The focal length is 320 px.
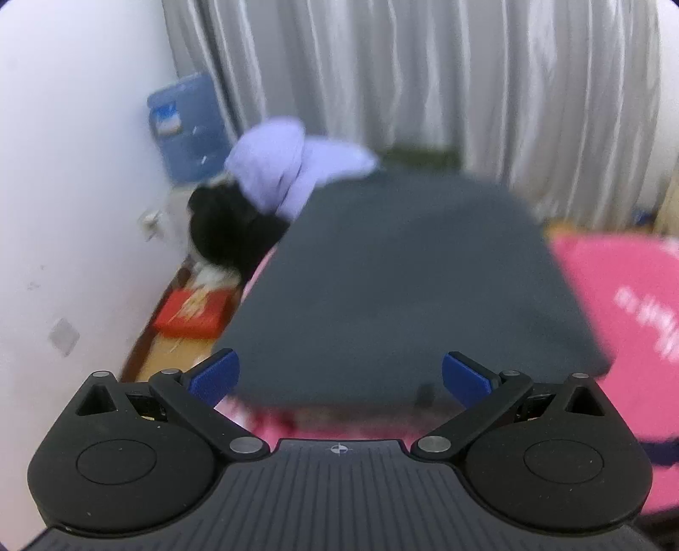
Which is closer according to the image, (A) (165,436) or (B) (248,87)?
(A) (165,436)

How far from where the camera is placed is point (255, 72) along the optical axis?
963 millimetres

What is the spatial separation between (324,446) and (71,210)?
88.0 cm

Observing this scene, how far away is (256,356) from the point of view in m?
0.214

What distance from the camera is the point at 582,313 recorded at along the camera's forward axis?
17.5cm

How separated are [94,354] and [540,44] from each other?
1749 mm

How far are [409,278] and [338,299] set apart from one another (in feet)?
0.178

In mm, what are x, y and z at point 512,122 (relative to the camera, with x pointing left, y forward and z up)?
(-686, 1039, 633)

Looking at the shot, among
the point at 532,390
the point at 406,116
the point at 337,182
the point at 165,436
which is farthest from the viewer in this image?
the point at 406,116

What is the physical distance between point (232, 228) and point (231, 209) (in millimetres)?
39

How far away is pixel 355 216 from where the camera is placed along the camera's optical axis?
28.5cm

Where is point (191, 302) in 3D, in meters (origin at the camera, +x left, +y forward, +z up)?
(0.490, 0.954, -0.076)

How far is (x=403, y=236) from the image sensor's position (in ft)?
0.837

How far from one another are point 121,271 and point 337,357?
86.4 centimetres

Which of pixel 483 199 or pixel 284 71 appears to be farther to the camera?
pixel 284 71

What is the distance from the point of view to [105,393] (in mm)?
72

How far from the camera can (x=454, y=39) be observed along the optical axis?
85.9cm

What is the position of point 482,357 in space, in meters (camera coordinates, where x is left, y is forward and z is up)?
(-0.085, 0.178, -0.048)

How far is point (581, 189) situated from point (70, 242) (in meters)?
1.896

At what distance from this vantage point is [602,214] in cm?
113.4

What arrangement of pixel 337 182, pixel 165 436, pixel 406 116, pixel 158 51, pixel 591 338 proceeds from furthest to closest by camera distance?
pixel 406 116 → pixel 158 51 → pixel 337 182 → pixel 591 338 → pixel 165 436

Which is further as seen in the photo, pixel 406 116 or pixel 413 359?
pixel 406 116

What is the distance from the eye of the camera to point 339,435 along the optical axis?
0.232 meters
